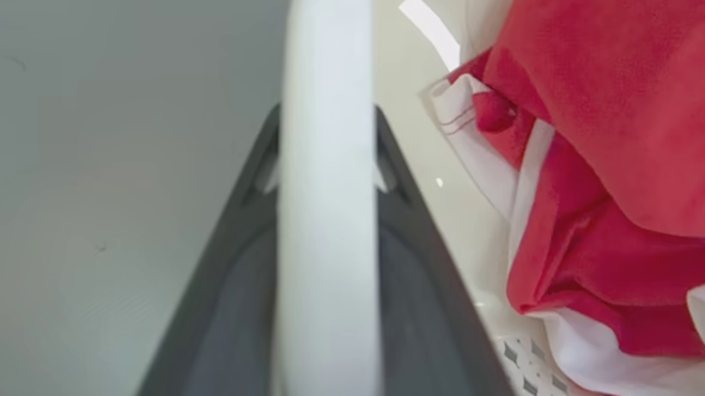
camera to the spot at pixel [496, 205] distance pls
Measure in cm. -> About 21.0cm
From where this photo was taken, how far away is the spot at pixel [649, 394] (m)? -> About 0.196m
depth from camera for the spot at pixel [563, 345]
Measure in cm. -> About 20.9cm
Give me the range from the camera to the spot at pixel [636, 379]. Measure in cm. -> About 20.1cm
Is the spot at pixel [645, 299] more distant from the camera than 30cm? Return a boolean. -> False
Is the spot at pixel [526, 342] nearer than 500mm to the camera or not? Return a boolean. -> True
